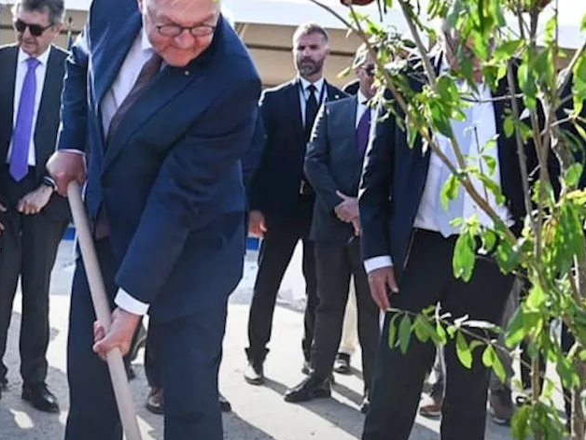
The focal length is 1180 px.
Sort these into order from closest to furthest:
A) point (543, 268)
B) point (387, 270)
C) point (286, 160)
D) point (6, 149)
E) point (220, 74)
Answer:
point (543, 268), point (220, 74), point (387, 270), point (6, 149), point (286, 160)

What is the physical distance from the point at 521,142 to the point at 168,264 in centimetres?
145

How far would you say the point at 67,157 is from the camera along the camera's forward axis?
411 centimetres

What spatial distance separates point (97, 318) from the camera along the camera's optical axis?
12.4 feet

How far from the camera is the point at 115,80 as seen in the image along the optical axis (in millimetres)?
3815

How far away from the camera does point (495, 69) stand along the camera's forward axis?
7.89 feet

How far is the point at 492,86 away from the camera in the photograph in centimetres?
237

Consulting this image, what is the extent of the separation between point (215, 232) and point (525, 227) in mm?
1595

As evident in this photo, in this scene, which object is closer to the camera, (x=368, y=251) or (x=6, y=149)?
(x=368, y=251)

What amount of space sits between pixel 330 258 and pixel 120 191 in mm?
3304

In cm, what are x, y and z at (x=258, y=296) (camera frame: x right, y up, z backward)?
(-21, -47, -720)

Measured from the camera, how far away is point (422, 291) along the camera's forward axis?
14.7 feet

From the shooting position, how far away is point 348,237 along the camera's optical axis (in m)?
6.94

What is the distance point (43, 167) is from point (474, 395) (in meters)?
2.78

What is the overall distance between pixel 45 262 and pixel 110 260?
2.53 m

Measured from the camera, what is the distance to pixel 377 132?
15.1ft

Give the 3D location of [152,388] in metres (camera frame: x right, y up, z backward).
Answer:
(-0.74, -0.89, -6.16)

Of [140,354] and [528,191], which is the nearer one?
[528,191]

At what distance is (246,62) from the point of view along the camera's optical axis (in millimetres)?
3709

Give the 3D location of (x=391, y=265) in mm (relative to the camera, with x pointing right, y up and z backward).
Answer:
(374, -175, -4548)

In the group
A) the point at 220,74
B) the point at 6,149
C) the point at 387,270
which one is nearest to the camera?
the point at 220,74

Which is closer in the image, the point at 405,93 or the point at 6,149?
the point at 405,93

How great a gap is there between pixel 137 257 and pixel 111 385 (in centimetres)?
67
